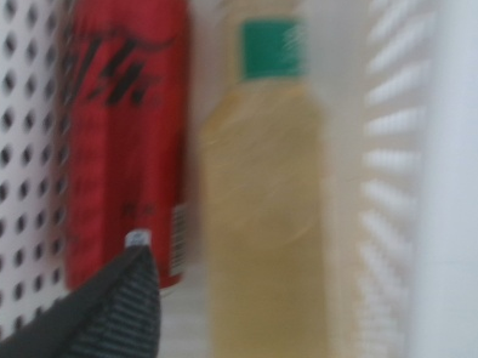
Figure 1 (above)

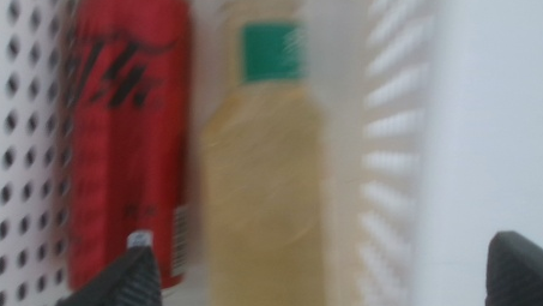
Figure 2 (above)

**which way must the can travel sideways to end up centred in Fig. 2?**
right

